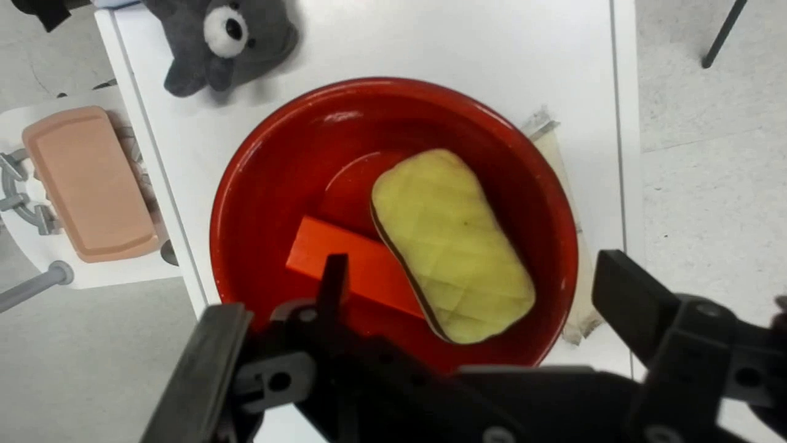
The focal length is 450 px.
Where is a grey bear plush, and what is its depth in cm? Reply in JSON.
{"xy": [230, 42], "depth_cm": 18.9}
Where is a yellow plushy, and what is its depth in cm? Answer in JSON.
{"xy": [451, 245], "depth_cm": 18.8}
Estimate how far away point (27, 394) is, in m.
1.508
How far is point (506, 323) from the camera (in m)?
0.190
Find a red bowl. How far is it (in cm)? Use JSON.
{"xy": [400, 93], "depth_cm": 17.7}
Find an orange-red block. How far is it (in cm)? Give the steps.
Pixel: (382, 277)
Edge pixels: (353, 294), (374, 241)
Size in pixels = sqrt((374 - 353)**2 + (294 - 241)**2) = 57 px
Real size ~ 3.0 cm
Depth = focal length * real size / size in pixels = 450 * 3.0 / 57 = 23.7 cm
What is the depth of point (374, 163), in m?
0.238
